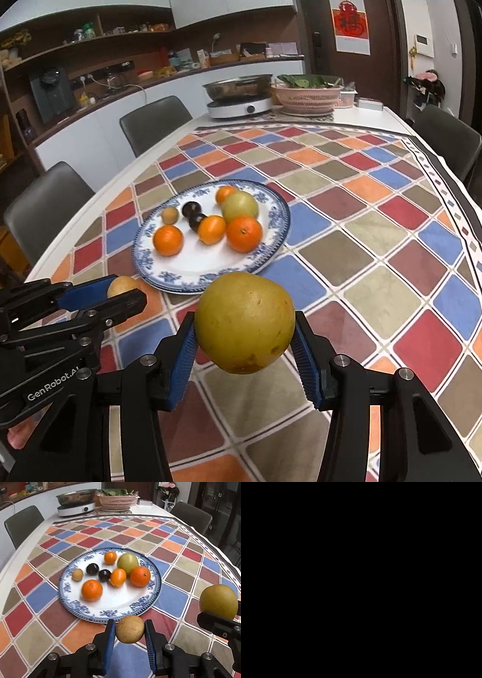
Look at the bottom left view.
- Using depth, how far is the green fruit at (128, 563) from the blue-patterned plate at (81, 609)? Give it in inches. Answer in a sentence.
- Measured point to point, the green fruit at (128, 563) and the blue-patterned plate at (81, 609) are 5.1 inches apart.
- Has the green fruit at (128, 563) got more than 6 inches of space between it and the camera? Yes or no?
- Yes.
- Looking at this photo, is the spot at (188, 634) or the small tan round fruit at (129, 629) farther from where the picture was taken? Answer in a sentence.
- Of the spot at (188, 634) and the small tan round fruit at (129, 629), the one with the larger depth is the spot at (188, 634).
